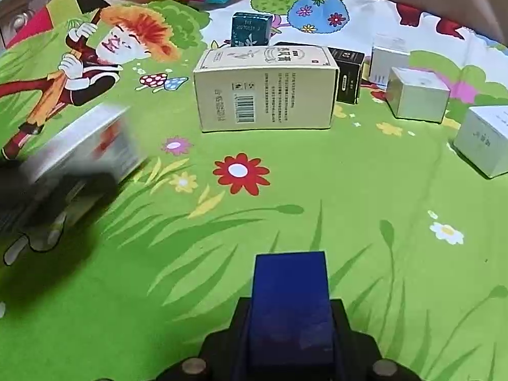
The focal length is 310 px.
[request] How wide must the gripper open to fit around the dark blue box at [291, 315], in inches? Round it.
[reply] 1 in
